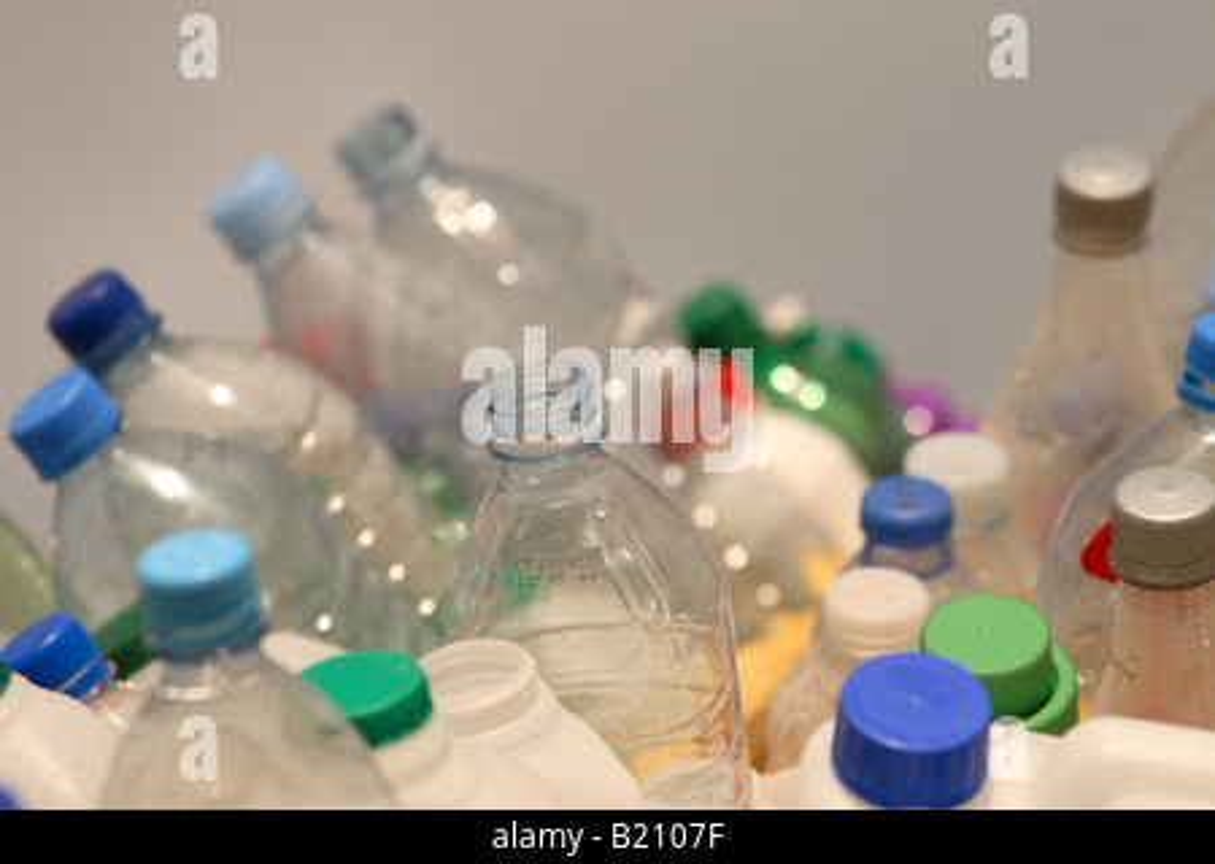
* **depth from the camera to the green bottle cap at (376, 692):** 62.8 cm
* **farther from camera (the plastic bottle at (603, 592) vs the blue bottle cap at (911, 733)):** The plastic bottle
